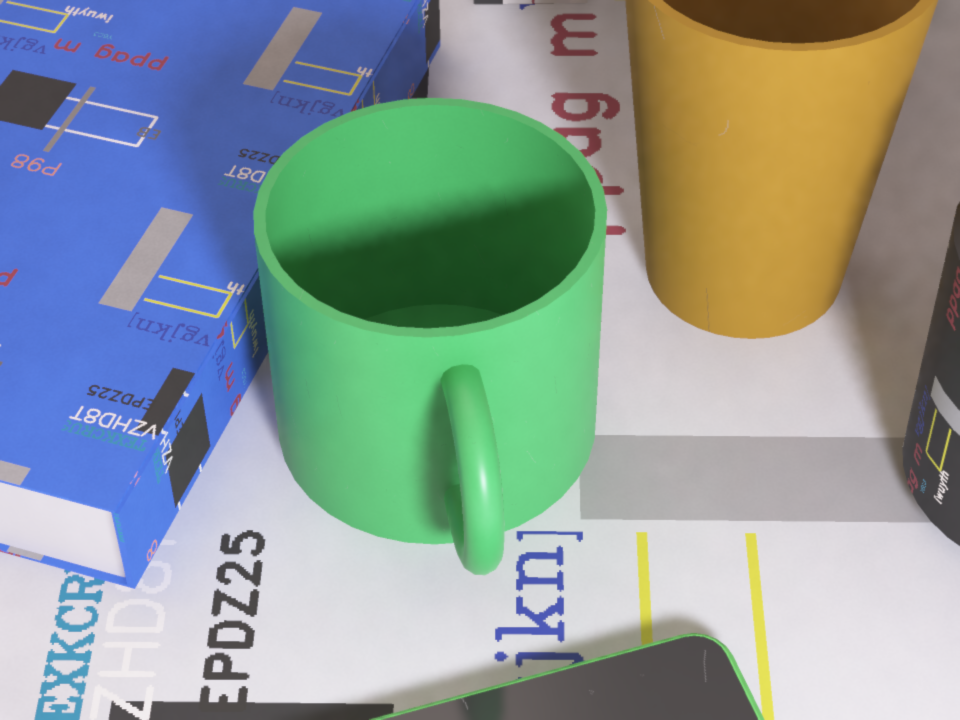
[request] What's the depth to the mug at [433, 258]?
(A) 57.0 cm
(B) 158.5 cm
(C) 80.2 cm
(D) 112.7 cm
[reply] A
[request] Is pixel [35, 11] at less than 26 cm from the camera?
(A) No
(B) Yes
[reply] A
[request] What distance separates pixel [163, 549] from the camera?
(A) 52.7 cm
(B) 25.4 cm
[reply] A
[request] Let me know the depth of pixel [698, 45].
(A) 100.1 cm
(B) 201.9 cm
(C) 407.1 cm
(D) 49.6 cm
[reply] D
